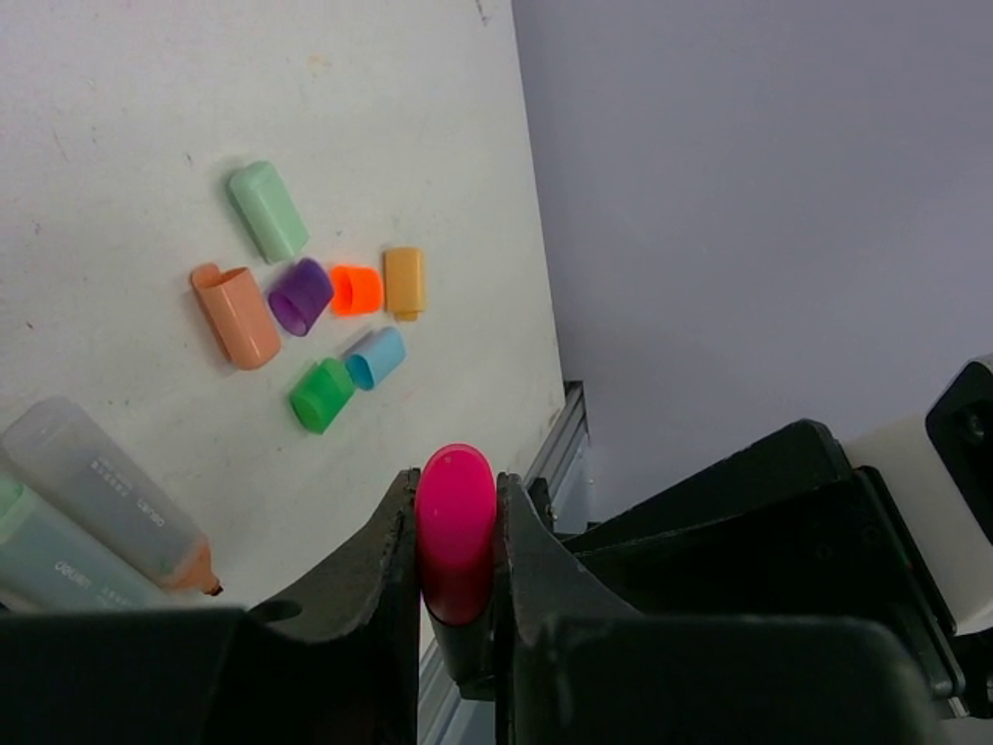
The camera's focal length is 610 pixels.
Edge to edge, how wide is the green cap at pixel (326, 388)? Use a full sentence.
In reality, the green cap at pixel (326, 388) is 2.4 cm wide.
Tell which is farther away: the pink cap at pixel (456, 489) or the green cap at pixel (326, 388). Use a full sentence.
Between the pink cap at pixel (456, 489) and the green cap at pixel (326, 388), the object deeper in the scene is the green cap.
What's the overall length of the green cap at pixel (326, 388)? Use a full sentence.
Measured end to end, the green cap at pixel (326, 388) is approximately 3.6 cm.
